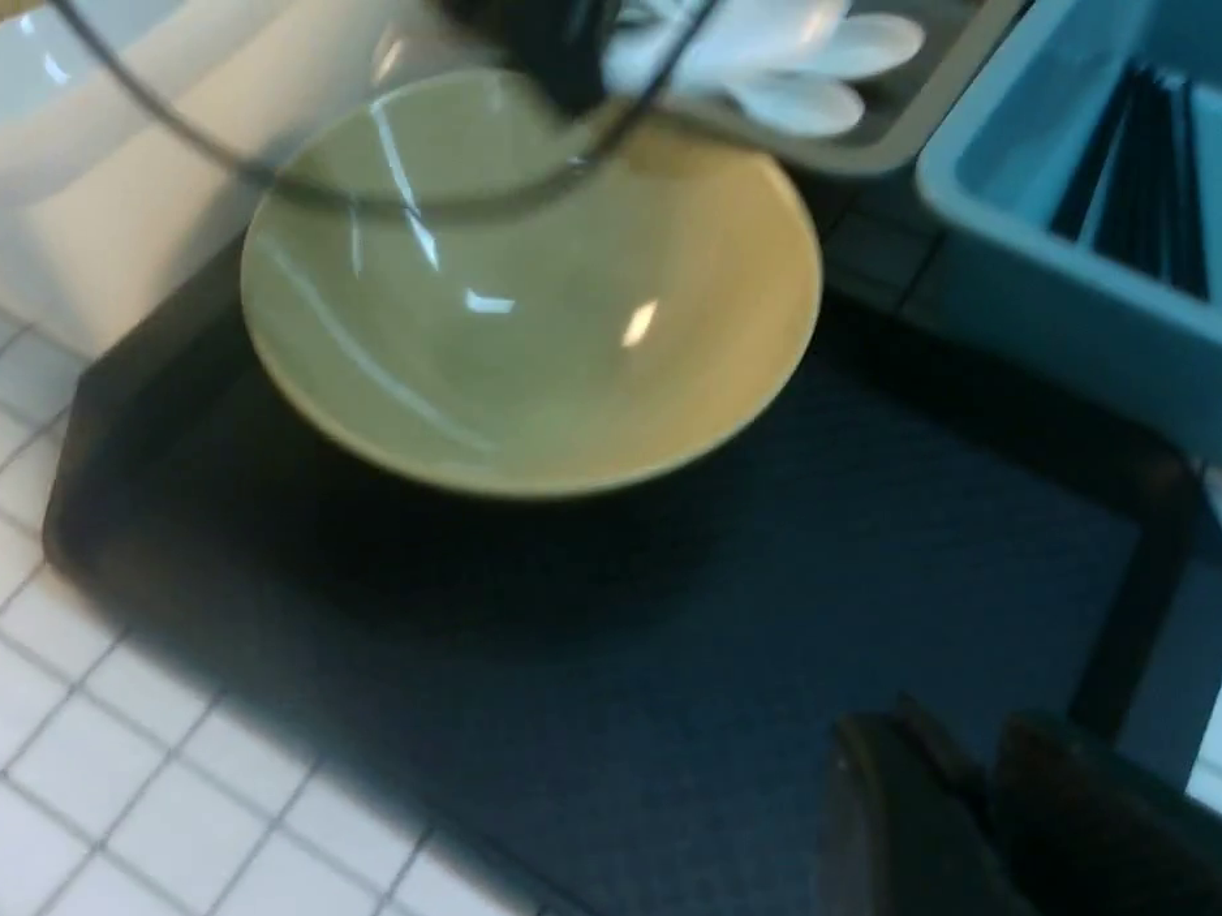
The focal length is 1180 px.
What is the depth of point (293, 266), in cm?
48.4
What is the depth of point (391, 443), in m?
0.453
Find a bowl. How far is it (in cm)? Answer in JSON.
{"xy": [532, 353], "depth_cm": 52.0}
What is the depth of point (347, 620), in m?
0.466
